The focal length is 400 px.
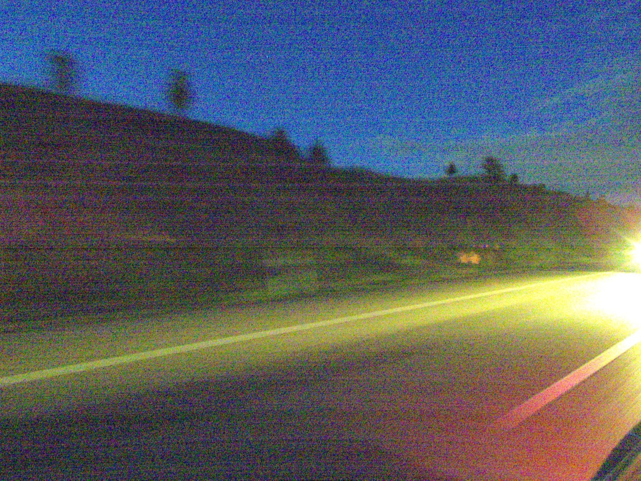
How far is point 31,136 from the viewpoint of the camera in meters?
16.3

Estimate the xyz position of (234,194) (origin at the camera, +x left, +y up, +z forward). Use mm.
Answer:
(4122, 2117, 19078)

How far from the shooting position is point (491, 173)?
51.2 metres

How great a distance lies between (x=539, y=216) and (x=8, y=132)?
45.4m

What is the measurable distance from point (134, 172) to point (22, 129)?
185 inches

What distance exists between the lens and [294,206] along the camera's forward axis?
20.8 m

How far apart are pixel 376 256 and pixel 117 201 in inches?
448

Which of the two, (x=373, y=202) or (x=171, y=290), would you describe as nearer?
(x=171, y=290)

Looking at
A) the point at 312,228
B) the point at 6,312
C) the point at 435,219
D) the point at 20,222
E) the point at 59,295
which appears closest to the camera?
the point at 6,312

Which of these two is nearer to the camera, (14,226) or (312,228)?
(14,226)

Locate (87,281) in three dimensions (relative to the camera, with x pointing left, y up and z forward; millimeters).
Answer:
(6319, -1081, 10803)

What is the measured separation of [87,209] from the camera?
13208 mm

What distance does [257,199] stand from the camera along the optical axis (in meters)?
19.9

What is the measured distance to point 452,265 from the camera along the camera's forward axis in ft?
64.7

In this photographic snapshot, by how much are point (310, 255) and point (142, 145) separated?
10.6 m

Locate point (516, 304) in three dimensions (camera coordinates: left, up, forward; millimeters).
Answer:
(-4483, -1392, 9116)

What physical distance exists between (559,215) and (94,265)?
164 ft

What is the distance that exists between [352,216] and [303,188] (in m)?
3.45

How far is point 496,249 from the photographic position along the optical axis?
26916mm

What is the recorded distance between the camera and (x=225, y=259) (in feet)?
46.2

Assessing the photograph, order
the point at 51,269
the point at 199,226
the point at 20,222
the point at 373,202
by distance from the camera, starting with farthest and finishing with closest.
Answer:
1. the point at 373,202
2. the point at 199,226
3. the point at 20,222
4. the point at 51,269

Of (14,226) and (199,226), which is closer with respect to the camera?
(14,226)

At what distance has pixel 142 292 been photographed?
33.8 ft
